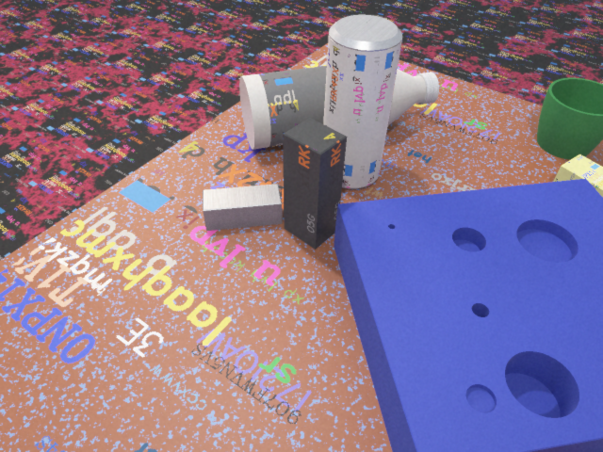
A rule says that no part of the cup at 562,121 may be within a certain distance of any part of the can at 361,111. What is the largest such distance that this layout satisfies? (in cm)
16.0
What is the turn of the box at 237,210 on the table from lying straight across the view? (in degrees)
9
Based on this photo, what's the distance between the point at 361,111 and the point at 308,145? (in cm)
7.3
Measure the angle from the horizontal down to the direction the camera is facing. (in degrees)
46
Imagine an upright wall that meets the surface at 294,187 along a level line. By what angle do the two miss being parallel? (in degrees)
0
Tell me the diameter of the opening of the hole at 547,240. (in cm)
3.9
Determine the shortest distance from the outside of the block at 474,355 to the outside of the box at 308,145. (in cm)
0.8
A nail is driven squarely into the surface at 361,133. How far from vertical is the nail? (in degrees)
90
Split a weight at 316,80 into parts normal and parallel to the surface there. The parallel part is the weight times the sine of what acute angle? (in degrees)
19
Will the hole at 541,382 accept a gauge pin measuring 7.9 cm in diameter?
no
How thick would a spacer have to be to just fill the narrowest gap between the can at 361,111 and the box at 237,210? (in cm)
5.0
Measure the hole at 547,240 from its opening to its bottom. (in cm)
1.0
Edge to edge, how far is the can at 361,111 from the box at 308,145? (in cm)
3.9
